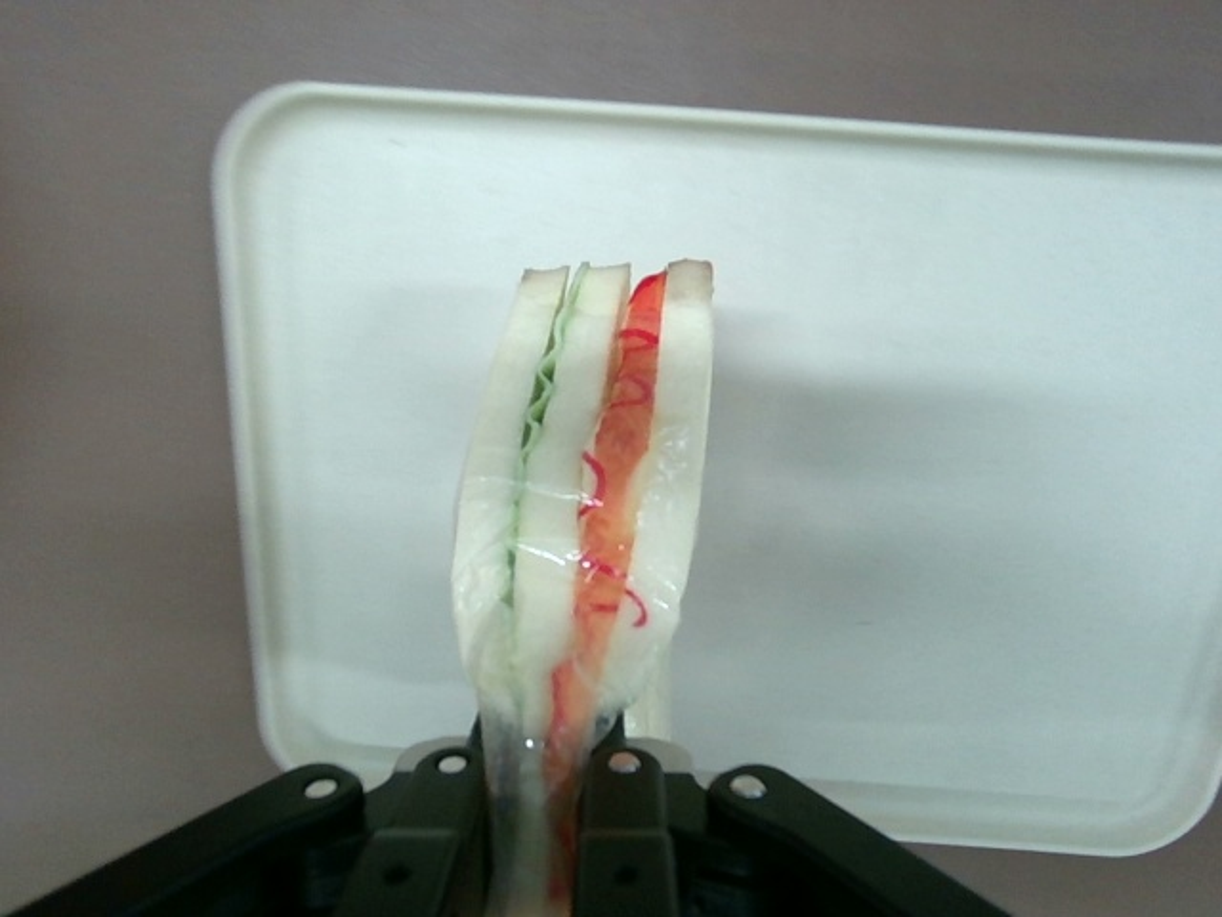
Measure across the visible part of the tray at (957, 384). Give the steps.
Physical size ≈ 24.4 cm
Opposite edges: (696, 759), (743, 113)
Size in the image = √((743 − 696)² + (759 − 113)²) = 648 px
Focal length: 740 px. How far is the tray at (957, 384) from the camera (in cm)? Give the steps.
Depth = focal length × physical size / size in the image = 740 × 24.4 / 648 = 27.9 cm
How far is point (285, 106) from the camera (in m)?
0.240
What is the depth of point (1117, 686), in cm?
28.8
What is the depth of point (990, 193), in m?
0.239
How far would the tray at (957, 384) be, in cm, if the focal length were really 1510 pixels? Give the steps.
Depth = focal length × physical size / size in the image = 1510 × 24.4 / 648 = 56.9 cm
